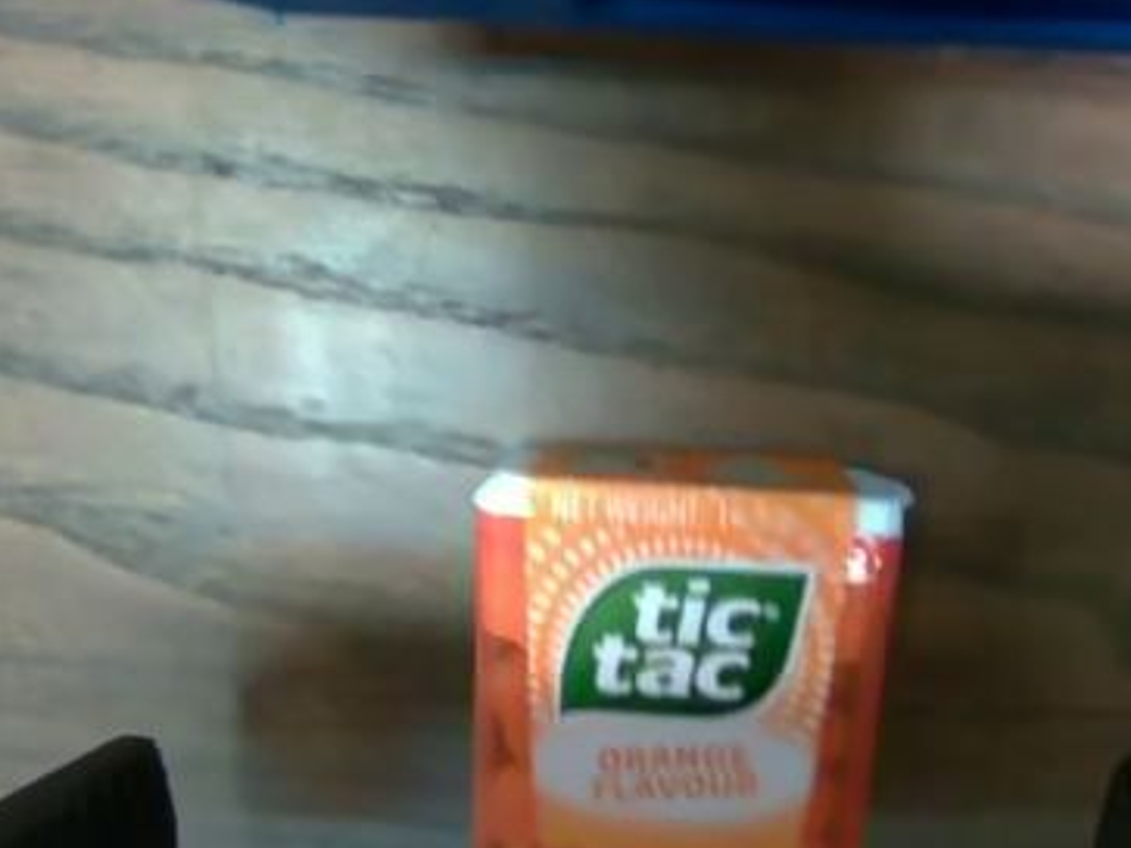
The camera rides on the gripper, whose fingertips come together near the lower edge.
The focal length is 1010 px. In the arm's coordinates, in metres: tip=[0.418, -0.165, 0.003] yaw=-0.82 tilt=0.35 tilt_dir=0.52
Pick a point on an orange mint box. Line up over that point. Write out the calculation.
Orange mint box: at (687, 572)
Going straight down, the gripper lands at: (616, 813)
Offset right in the picture ~ 0.006 m
Offset up in the picture ~ 0.026 m
Picture right, in the arm's axes = (cos(yaw), sin(yaw)) = (cos(-0.82), sin(-0.82)) = (0.682, -0.731)
Picture up, in the arm's axes = (-sin(yaw), cos(yaw)) = (0.731, 0.682)
Move = offset right * picture right + offset up * picture up = 0.006 * (0.682, -0.731) + 0.026 * (0.731, 0.682) = (0.023, 0.013) m
Goal = tip + move = (0.418, -0.165) + (0.023, 0.013) = (0.441, -0.152) m
Distance to move = sqrt(0.023**2 + 0.013**2) = 0.026 m
Lined up to begin with (within 0.02 m)? 0.026 >= 0.02, so no
